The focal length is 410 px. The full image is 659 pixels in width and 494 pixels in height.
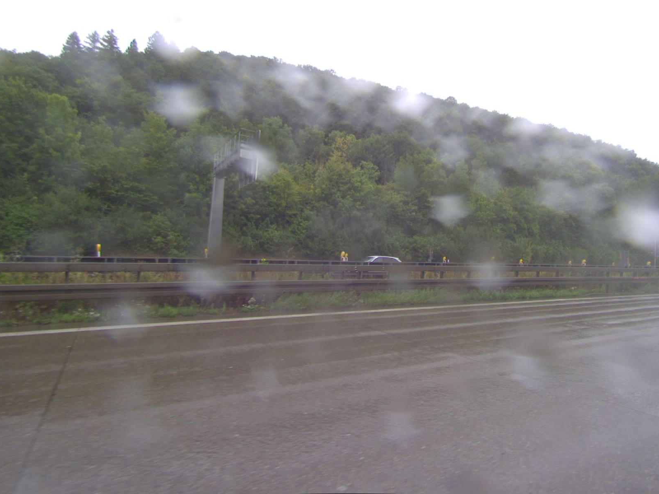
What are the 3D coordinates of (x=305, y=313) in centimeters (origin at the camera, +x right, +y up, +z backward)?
(-61, -167, -1058)

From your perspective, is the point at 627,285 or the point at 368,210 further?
the point at 368,210

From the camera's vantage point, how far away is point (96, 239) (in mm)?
30951

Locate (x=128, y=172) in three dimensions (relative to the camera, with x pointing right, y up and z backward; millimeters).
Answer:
(-16422, 5855, -34283)

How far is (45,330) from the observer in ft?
26.7

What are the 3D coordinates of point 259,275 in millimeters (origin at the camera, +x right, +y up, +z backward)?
(-1920, -759, -11267)

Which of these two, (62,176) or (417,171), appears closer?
(62,176)

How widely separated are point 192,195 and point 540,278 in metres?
27.5

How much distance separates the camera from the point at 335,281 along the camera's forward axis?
1230cm

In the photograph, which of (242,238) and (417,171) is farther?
(417,171)

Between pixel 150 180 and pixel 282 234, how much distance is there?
12059mm

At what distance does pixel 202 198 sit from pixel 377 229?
1700 cm

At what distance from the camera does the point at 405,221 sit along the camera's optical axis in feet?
146

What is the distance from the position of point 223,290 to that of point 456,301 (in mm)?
7440

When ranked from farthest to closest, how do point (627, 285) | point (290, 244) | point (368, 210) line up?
point (368, 210), point (290, 244), point (627, 285)

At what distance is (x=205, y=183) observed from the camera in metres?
35.9

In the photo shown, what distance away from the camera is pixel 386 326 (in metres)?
12.1

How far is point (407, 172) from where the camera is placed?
50271 millimetres

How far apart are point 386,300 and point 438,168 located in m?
39.7

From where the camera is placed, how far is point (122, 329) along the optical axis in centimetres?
856

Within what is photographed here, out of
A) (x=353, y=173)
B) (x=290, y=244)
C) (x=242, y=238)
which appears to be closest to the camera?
(x=242, y=238)

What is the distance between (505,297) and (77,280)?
12976mm

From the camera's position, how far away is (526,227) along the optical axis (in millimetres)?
56578
